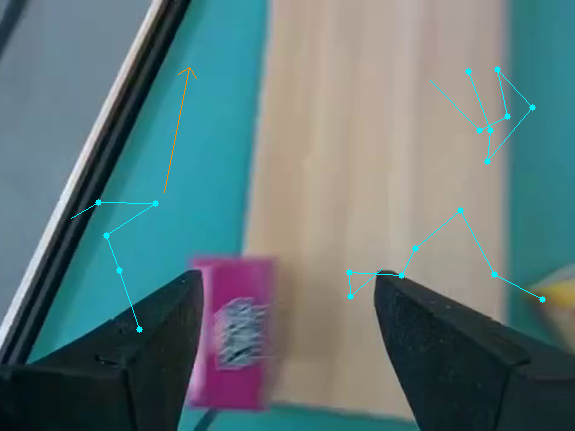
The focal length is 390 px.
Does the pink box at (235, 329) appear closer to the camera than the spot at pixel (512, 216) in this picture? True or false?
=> true
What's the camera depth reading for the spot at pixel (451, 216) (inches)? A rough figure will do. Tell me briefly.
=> That's 12 inches.
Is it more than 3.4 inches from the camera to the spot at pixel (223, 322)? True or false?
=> true
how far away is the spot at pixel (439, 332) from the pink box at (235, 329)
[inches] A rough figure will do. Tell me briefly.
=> The distance is about 5 inches.
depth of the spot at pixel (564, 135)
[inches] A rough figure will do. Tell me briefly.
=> 14 inches, roughly.
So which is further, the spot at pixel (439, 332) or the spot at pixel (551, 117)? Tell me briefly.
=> The spot at pixel (551, 117) is the farther one.
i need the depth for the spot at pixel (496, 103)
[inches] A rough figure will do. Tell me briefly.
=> 13 inches, roughly.
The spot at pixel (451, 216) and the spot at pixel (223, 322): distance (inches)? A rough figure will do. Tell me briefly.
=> Close to 8 inches.
